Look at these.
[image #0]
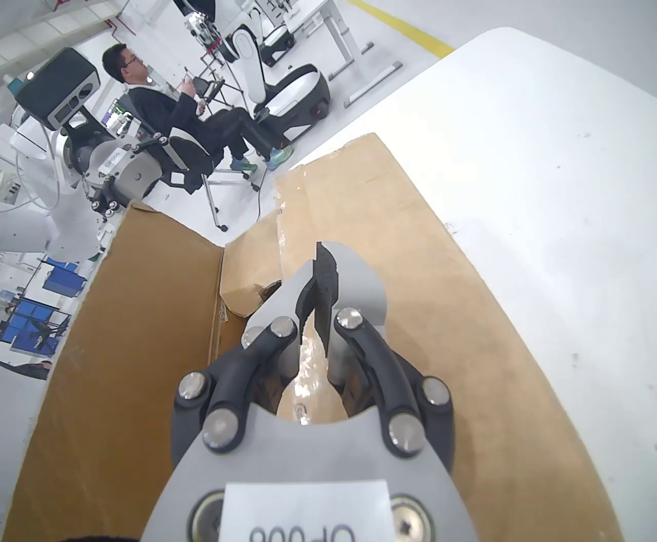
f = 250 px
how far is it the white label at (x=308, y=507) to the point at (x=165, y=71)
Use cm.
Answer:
About 796.6 centimeters, straight-line.
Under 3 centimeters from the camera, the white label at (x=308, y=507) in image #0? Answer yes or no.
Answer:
No
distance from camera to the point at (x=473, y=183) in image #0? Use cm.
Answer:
The depth is 32.7 centimeters.
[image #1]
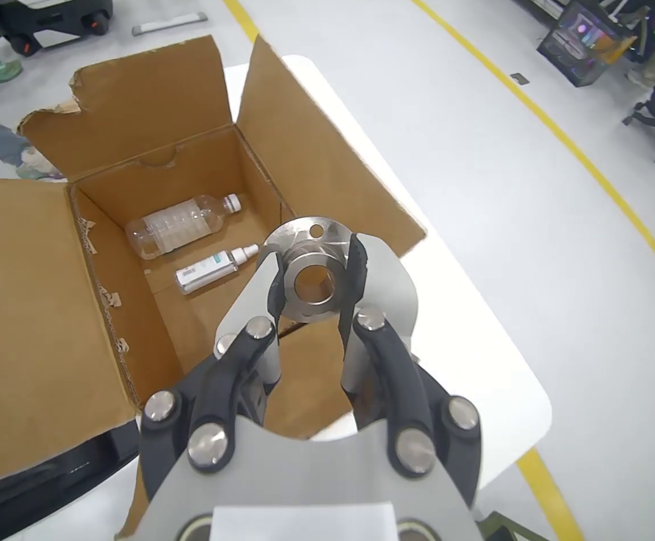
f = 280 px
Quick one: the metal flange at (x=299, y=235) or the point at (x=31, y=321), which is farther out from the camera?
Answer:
The point at (x=31, y=321) is further.
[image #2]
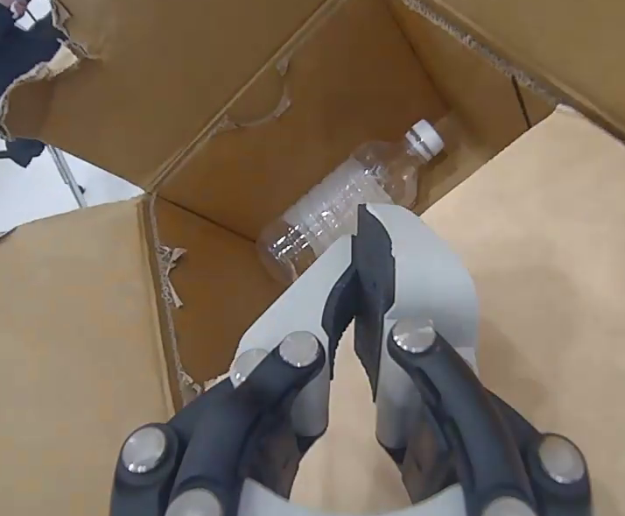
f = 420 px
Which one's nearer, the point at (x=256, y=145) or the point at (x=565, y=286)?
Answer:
The point at (x=565, y=286) is the nearer one.
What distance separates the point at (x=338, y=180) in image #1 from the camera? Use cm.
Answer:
Around 27.0 centimeters.
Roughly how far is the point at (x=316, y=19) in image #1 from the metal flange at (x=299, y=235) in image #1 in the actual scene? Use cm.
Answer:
Roughly 238.0 centimeters.
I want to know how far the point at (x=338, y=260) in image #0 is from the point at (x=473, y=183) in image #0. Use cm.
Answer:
I get 32.3 centimeters.
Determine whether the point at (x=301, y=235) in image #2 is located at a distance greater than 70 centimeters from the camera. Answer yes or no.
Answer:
No
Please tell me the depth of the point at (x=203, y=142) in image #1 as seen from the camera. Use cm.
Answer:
It's 38.1 centimeters away.
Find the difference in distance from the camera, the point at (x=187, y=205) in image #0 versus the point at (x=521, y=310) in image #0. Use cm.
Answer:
261.0 centimeters more distance.
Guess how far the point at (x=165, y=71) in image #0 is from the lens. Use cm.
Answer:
The camera is 548.5 centimeters from the point at (x=165, y=71) in image #0.
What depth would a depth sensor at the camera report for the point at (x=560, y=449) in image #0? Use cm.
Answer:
Somewhere near 8.1 centimeters.
